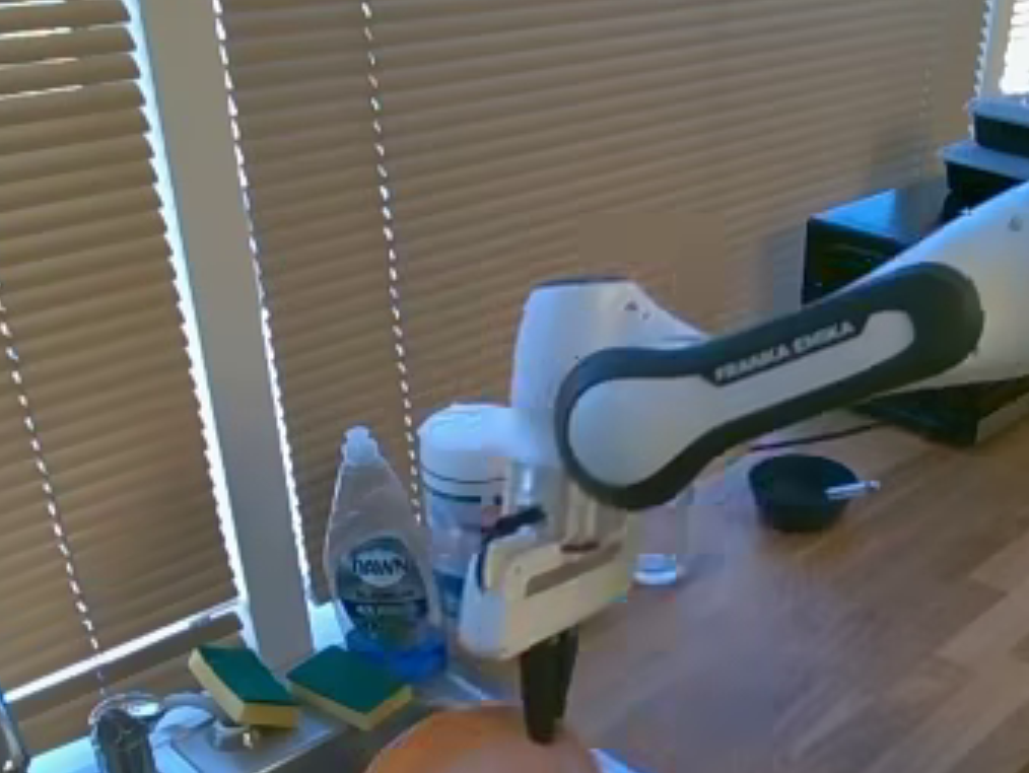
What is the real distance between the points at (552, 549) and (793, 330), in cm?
25.2
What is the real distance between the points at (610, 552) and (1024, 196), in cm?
39.9
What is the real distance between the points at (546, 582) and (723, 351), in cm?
23.7
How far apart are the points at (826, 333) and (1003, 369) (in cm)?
11.0
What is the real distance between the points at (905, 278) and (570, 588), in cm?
34.3
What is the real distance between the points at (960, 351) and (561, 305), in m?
0.274
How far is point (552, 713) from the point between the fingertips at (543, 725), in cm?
2.2
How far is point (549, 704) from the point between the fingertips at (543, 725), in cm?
3.0
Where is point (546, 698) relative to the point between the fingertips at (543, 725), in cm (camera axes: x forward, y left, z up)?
-2.3, -0.3, 2.4
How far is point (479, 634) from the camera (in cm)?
84.3
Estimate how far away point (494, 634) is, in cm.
83.7
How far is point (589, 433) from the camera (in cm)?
74.0
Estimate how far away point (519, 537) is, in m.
0.850
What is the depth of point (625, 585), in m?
0.983
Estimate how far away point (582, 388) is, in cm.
74.6
